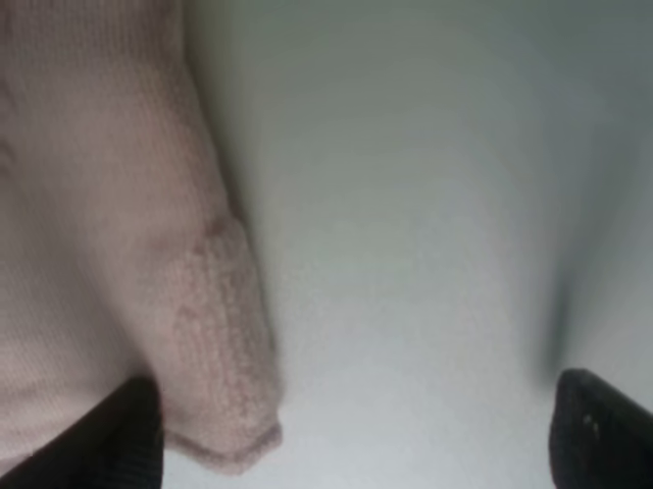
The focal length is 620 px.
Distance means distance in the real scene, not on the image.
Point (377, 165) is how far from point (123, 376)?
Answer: Approx. 6.7 cm.
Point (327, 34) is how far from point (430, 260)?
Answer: Approx. 4.5 cm.
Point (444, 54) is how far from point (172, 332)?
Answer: Approx. 7.0 cm.
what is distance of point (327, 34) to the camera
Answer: Approx. 10.2 cm.
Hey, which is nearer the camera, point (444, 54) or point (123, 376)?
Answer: Point (444, 54).
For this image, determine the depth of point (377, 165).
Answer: Approx. 11.0 cm.
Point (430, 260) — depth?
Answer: Approx. 11.8 cm.
